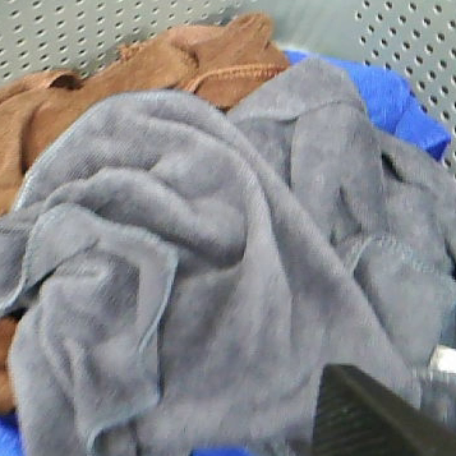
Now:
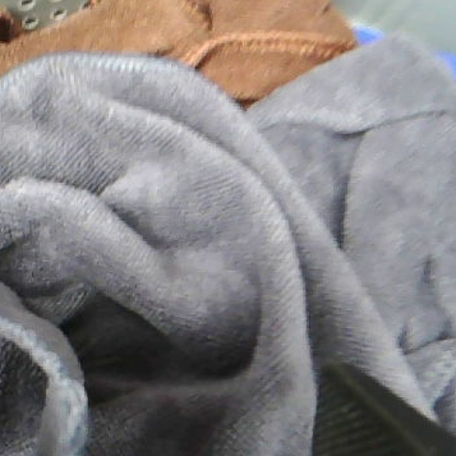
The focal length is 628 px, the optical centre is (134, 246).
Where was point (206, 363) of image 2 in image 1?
[220, 259]
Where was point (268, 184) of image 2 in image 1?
[243, 155]
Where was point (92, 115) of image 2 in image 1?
[140, 128]
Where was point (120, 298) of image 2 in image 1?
[168, 228]
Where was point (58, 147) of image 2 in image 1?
[121, 148]
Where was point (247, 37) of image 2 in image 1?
[221, 71]
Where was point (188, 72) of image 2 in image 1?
[190, 96]
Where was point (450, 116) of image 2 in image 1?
[344, 104]
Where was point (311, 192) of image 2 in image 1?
[269, 157]
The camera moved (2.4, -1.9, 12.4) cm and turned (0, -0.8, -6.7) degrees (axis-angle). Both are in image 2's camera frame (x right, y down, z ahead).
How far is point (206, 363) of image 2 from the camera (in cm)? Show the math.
Match in image 1: (220, 259)
Lens distortion: small
Without the rotation = (220, 259) rotated by (0, 0.8, 6.7) degrees = (227, 270)
Shift in y = 270 - 363 = -93 px
Pixels from centre = 270 - 246 = 24 px
Depth = (focal length * move down - pixels from centre * move ahead) / shift = (628 * (-1.9) - 24 * 12.4) / (-93) = (-1193.2 - 297.6) / (-93) = -1490.8 / (-93) = 16.0 cm
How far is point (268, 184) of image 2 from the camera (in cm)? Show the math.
Match in image 1: (243, 155)
Lens distortion: small
Without the rotation = (243, 155) rotated by (0, 0.8, 6.7) degrees = (262, 169)
Shift in y = 169 - 184 = -15 px
Pixels from centre = 169 - 246 = -77 px
Depth = (focal length * move down - pixels from centre * move ahead) / shift = (628 * (-1.9) - (-77) * 12.4) / (-15) = (-1193.2 - (-954.8)) / (-15) = -238.4 / (-15) = 15.9 cm
